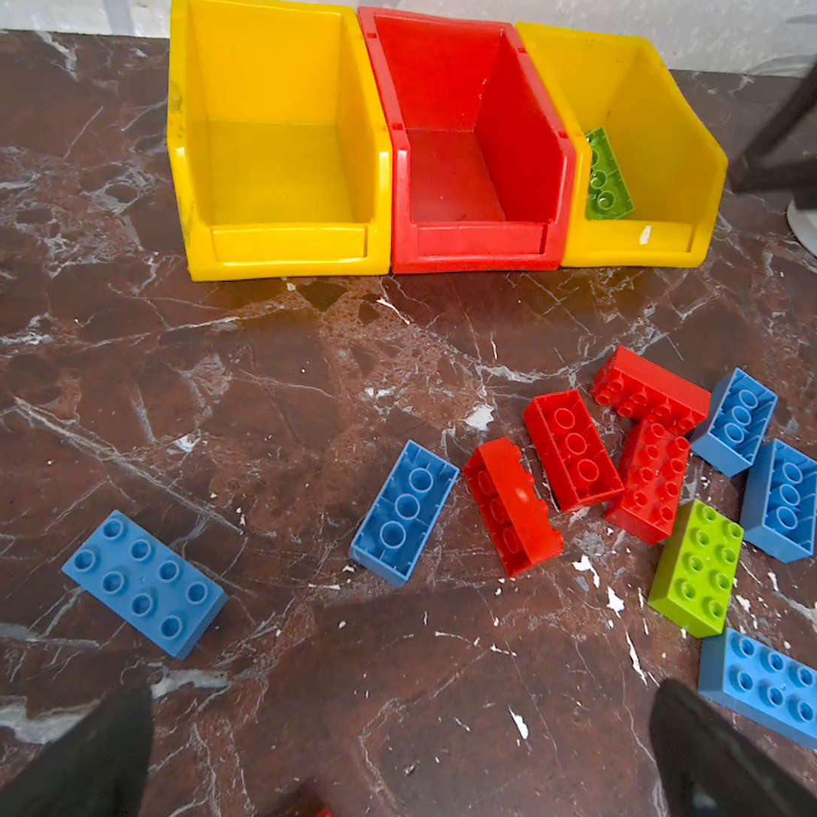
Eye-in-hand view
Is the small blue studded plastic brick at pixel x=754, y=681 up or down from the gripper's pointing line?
It's down.
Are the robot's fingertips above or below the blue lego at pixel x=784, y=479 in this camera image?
The robot's fingertips appear below the blue lego at pixel x=784, y=479 in the camera image.
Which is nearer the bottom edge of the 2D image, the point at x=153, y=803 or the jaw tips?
The point at x=153, y=803 is closer to the bottom edge than the jaw tips.
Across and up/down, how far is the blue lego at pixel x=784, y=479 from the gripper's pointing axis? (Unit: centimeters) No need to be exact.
Go 24 centimeters right and 8 centimeters down.
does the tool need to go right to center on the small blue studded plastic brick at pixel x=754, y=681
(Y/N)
Y
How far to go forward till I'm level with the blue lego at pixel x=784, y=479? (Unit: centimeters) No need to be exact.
20 centimeters in the pointing direction.
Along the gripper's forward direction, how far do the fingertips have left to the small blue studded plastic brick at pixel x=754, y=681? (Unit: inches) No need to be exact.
About 4 inches.
